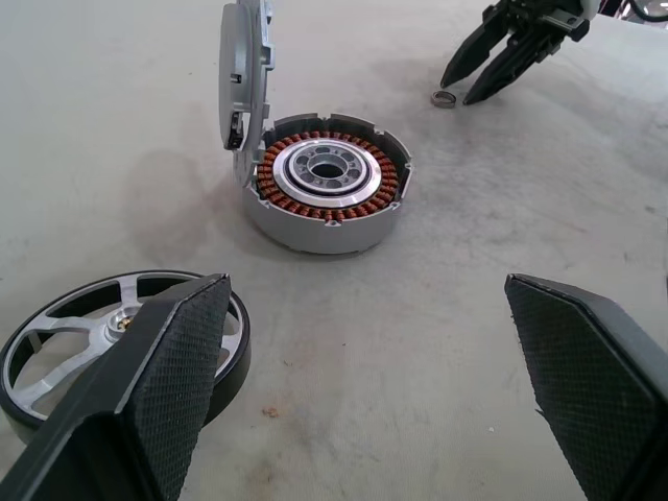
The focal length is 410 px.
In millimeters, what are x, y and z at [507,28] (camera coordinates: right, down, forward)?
(137, -176, 318)

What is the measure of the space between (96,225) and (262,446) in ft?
0.468

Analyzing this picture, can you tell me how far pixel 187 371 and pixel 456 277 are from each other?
0.162 m

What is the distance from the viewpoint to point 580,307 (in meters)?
0.074

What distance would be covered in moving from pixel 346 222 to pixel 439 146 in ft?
0.420

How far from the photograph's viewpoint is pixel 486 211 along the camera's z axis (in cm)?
24.5

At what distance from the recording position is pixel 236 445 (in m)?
0.150

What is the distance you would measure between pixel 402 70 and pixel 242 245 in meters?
0.231

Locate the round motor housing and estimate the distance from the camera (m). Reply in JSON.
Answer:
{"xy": [326, 193], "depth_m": 0.210}

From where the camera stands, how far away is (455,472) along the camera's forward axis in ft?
0.493

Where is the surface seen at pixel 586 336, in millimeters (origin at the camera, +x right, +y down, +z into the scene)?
(44, 15, 71)

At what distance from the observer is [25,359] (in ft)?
0.477

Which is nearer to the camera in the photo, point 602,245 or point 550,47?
point 602,245

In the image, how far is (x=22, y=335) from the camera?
14.2 centimetres

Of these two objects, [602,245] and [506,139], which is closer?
[602,245]

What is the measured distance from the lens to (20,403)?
0.388ft

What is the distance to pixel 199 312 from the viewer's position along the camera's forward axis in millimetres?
84

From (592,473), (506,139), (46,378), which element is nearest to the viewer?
(592,473)
